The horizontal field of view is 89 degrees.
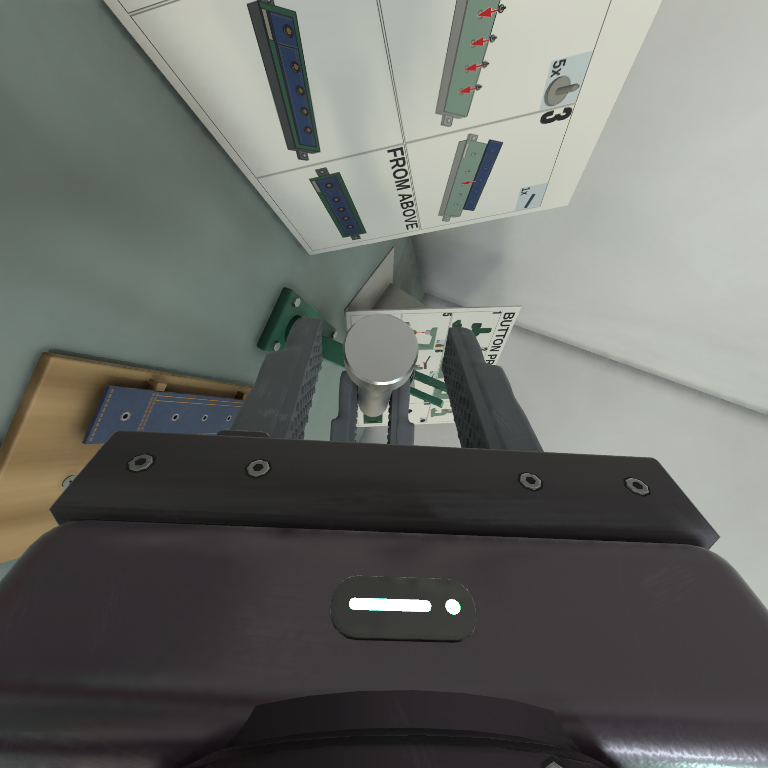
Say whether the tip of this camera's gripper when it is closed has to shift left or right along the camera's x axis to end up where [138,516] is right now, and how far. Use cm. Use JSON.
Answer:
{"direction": "left", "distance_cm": 3.9}

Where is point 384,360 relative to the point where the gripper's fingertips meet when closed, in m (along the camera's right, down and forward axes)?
(0.000, 0.007, -0.002)

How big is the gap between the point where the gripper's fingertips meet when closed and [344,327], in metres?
0.534

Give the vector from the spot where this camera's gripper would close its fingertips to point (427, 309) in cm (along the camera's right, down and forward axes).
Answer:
(7.4, -10.9, 49.5)

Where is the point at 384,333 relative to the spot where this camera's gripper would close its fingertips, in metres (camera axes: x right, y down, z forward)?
(0.000, -0.004, 0.001)

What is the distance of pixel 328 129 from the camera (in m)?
0.296

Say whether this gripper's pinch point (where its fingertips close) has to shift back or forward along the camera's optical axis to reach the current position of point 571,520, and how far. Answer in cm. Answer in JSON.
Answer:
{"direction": "back", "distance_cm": 9.7}

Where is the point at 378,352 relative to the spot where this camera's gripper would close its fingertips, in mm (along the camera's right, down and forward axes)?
(-2, 4, -1)

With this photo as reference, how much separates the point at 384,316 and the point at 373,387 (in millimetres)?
31

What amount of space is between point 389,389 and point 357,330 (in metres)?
0.029

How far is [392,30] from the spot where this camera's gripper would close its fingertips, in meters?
0.204

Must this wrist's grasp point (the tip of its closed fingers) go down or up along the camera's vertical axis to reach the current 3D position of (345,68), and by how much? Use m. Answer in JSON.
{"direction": "up", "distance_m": 0.186}

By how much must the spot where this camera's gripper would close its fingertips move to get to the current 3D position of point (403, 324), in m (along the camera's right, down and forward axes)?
(0.008, -0.009, 0.003)

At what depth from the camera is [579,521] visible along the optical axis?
6.6 centimetres

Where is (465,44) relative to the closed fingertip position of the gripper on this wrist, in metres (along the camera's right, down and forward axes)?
(0.051, -0.195, 0.079)

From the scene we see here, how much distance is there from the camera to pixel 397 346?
0.534 feet

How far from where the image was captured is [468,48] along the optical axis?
0.245m

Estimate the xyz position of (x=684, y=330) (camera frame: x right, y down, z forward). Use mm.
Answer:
(564, -100, 729)

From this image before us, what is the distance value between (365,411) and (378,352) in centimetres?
9.4

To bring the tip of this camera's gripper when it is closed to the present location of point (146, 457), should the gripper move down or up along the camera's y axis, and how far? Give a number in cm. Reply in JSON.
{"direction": "down", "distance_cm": 3.0}
